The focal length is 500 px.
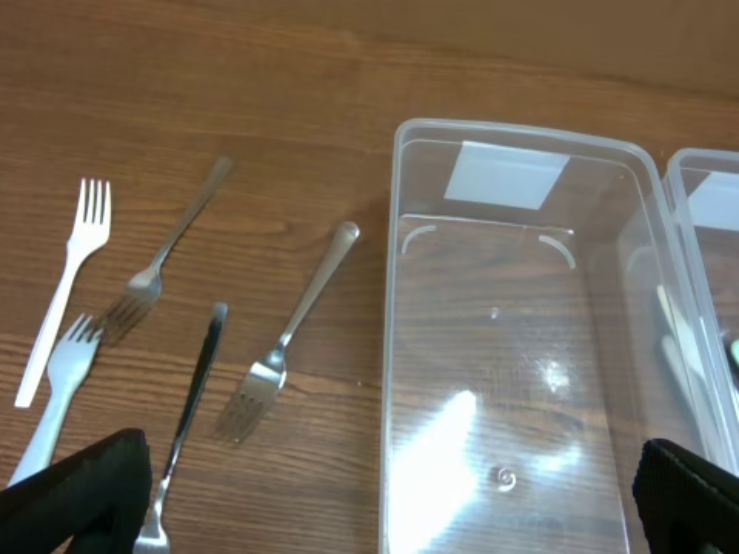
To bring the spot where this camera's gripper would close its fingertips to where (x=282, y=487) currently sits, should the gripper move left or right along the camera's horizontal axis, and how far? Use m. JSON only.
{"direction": "left", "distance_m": 0.058}

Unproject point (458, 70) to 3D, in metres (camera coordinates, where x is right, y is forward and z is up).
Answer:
(0.093, 0.518, 0.216)

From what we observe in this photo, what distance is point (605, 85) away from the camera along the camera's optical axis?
0.527 meters

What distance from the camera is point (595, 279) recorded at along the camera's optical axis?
16.05 inches

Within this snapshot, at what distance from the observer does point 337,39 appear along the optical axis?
1.726 feet

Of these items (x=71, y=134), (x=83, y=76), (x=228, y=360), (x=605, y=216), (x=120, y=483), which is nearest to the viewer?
(x=120, y=483)

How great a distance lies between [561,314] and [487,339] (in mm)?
67

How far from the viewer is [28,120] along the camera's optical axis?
441mm

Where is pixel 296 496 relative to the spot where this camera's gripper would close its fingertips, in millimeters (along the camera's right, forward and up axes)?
(-50, 219, -103)

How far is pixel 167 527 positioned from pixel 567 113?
49.4 cm

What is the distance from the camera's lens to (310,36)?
525mm

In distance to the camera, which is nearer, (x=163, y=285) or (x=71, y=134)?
(x=163, y=285)

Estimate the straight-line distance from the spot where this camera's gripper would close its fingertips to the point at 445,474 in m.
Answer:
0.256

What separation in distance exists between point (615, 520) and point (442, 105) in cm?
38.3

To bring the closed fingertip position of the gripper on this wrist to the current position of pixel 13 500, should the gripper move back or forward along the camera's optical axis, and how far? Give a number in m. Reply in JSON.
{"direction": "back", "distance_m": 0.027}

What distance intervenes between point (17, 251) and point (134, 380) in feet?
0.463

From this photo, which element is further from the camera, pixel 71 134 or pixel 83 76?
pixel 83 76

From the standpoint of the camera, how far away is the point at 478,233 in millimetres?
420

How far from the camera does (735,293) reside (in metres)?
0.413

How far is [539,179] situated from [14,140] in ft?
1.413

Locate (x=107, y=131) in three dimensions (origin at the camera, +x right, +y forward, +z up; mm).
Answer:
(-226, 442, 126)

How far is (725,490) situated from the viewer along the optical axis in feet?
0.225

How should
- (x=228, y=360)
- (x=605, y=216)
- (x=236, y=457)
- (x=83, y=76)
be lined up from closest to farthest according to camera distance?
(x=236, y=457) → (x=228, y=360) → (x=605, y=216) → (x=83, y=76)

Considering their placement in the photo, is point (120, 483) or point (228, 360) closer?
point (120, 483)

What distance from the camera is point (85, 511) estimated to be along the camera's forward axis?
7.8 cm

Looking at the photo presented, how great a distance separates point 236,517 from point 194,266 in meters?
0.181

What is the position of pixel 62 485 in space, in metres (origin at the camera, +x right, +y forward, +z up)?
(-0.044, 0.073, -0.030)
